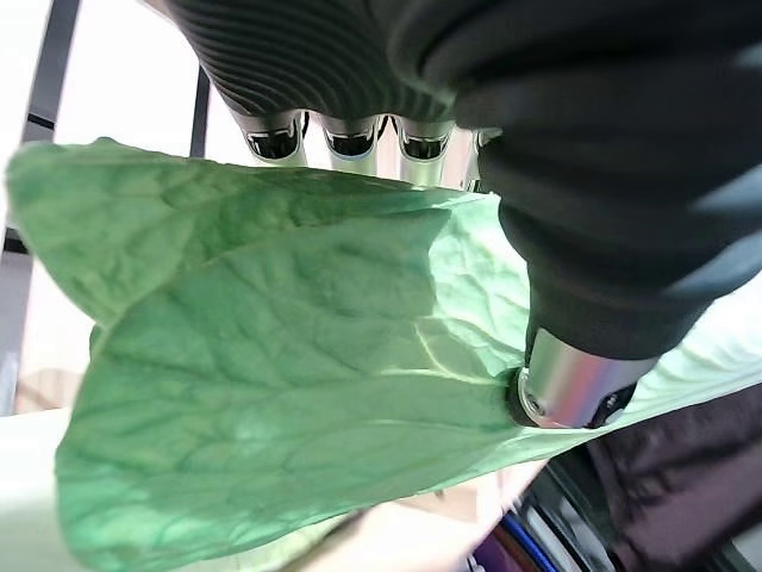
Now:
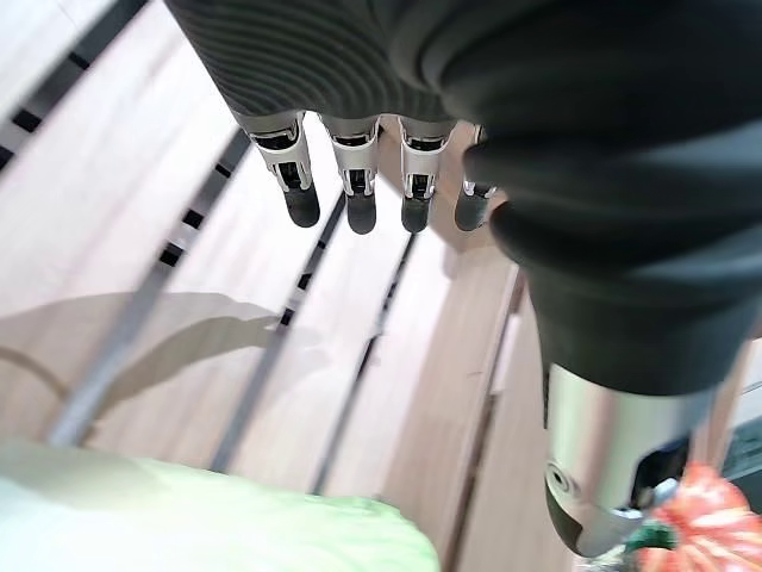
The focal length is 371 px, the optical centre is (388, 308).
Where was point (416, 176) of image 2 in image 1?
moved
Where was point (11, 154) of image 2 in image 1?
out of view
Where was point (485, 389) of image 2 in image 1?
hidden
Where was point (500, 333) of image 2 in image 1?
hidden
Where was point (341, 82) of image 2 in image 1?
on the gripper
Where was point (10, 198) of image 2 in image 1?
out of view
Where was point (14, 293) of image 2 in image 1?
out of view
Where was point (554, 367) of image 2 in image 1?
on the gripper
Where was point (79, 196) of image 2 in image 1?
out of view
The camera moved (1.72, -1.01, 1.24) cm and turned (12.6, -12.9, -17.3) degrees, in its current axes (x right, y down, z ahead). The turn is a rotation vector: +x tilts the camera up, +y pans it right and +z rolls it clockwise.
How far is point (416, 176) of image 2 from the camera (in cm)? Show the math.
Match in image 1: it moved, so can't triangulate
Depth: about 15.4 cm
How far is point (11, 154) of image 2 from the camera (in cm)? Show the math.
Match in image 1: out of view, so can't triangulate
Depth: about 16.0 cm
